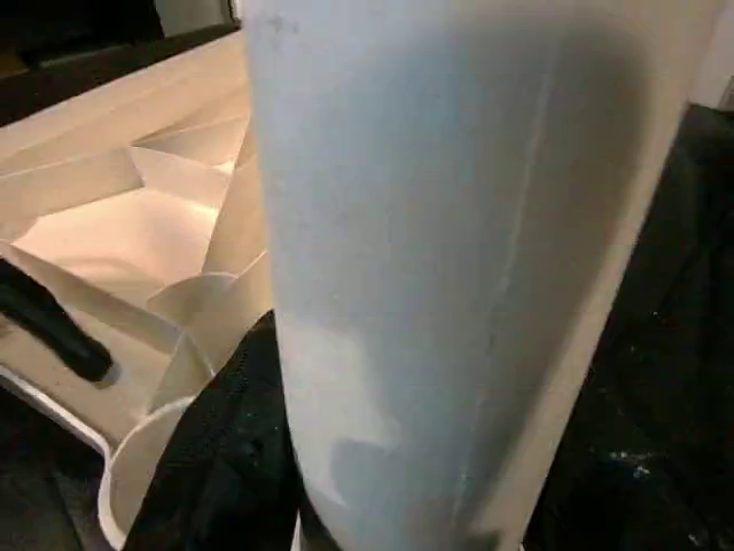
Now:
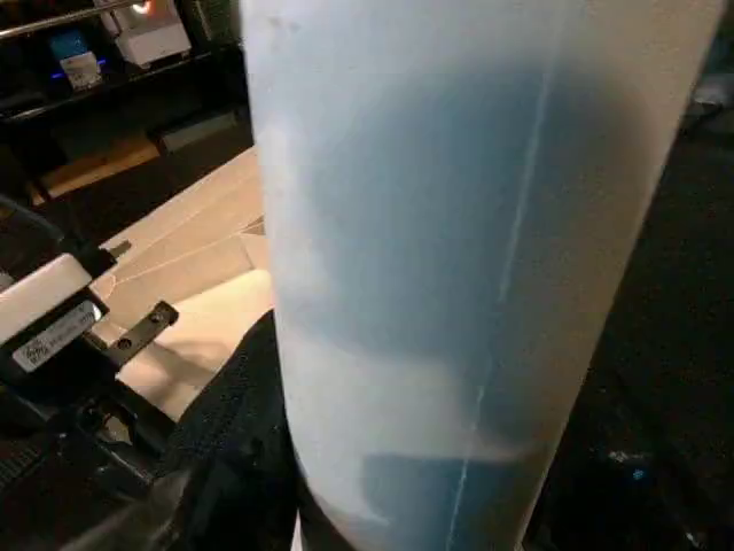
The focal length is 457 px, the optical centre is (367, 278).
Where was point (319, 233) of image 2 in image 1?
moved
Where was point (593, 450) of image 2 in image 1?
on the gripper
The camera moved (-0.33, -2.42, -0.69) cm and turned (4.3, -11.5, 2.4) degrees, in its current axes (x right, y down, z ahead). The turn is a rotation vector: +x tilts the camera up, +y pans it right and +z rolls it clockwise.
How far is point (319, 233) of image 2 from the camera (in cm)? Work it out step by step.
Same point in image 1: it moved, so can't triangulate
Depth by eye ≈ 5.1 cm
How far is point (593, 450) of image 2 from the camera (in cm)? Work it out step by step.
Same point in image 1: it moves with the camera, so can't triangulate
Depth by eye ≈ 6.8 cm
